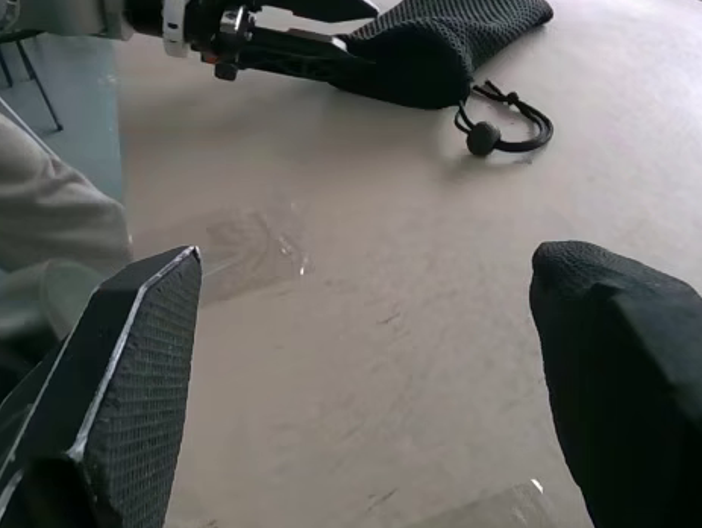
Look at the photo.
Operator: Between pixel [115, 372] and pixel [149, 166], how much farther out is the latter? Tell me briefly.
Robot: 24.0 cm more distance.
Operator: How far does the camera sit from pixel [307, 181]? Tell me briefly.
Robot: 28.8 cm or so.
Operator: What's the depth of pixel [258, 131] in this frame? Tell me briefly.
Robot: Somewhere near 32.4 cm.
Operator: What's farther from the viewpoint: pixel [673, 173] or pixel [134, 299]? Answer in a sentence.
Robot: It would be pixel [673, 173].
Operator: Compute the depth of pixel [648, 238] in camera coordinates. Answer in a sentence.
Robot: Pixel [648, 238] sits about 24.4 cm away.
